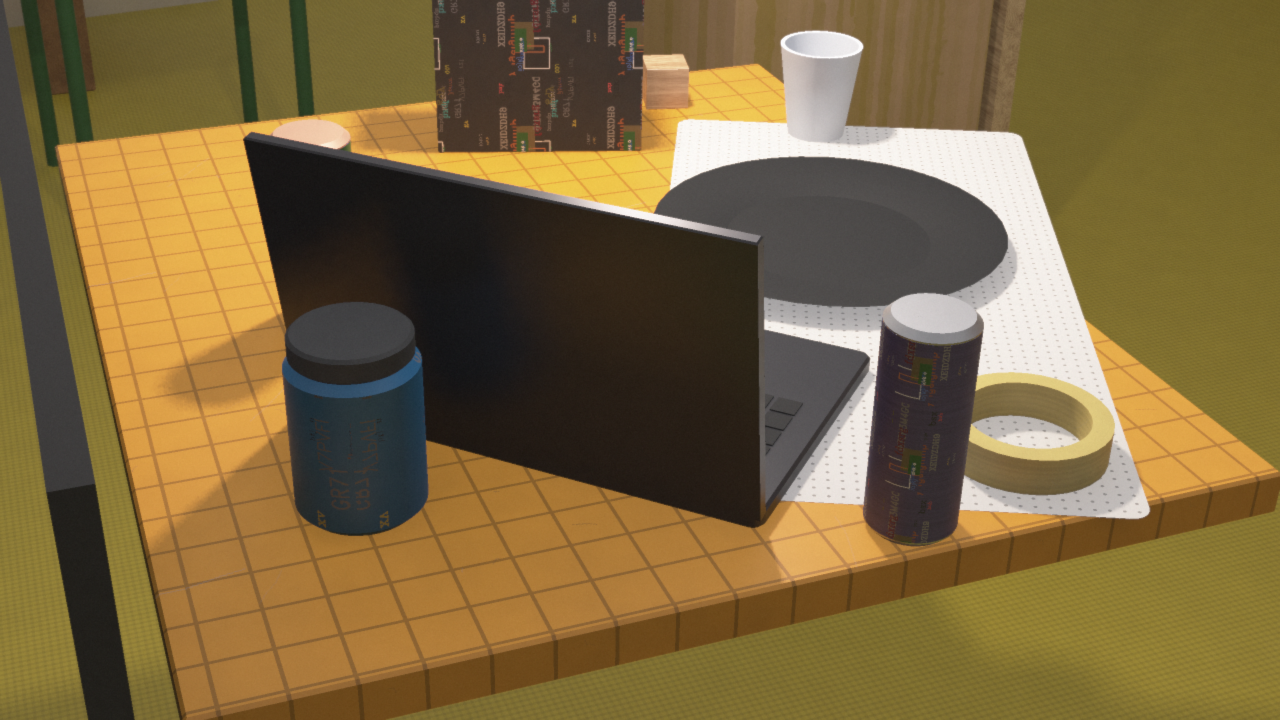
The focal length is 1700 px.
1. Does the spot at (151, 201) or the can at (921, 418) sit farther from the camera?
the spot at (151, 201)
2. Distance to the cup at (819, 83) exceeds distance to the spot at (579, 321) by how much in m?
0.51 metres
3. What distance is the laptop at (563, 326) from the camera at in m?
0.92 metres
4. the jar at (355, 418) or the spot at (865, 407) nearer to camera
the jar at (355, 418)
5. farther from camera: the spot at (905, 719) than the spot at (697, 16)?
no
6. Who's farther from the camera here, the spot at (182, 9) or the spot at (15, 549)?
the spot at (182, 9)
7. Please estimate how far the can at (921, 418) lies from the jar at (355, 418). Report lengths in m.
0.30 metres
